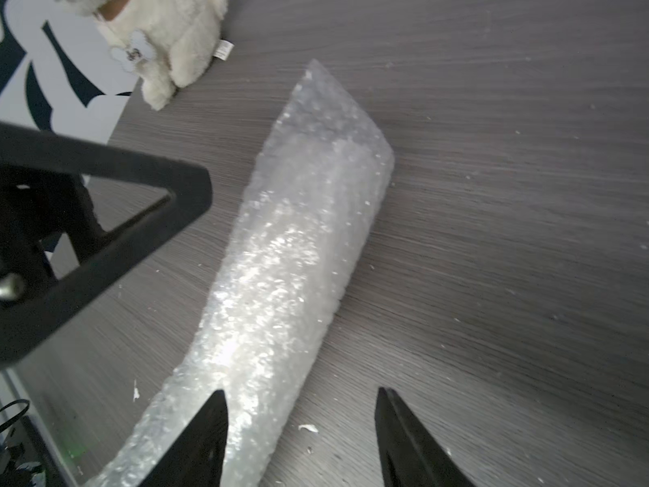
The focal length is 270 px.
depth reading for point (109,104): 50cm
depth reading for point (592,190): 18cm
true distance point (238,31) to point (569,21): 38cm
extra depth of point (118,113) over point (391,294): 31cm
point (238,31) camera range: 39cm
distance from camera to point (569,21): 22cm
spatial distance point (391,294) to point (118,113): 62cm
